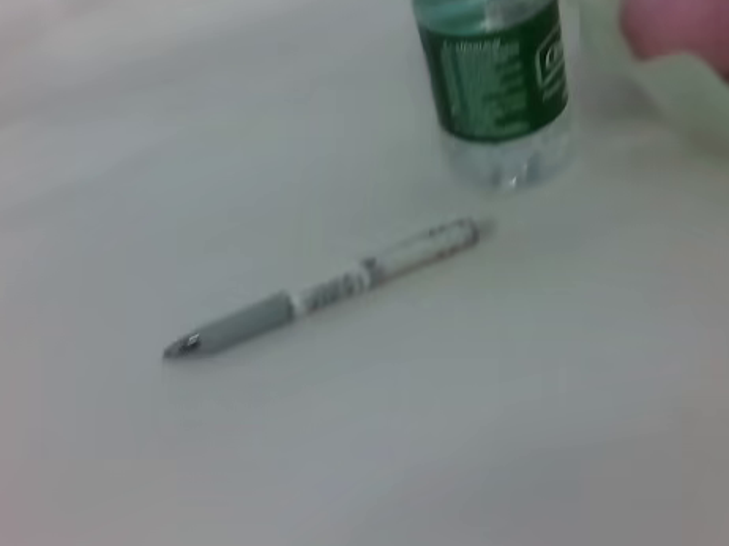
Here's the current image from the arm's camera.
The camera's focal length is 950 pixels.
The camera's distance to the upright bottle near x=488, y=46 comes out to 0.378m.
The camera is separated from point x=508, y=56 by 0.380m.
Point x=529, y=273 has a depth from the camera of 0.389m.
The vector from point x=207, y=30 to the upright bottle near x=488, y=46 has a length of 0.290m.
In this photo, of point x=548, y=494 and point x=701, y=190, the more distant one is point x=701, y=190.
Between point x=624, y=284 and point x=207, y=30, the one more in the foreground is point x=624, y=284.
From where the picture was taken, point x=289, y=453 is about 0.352m away.
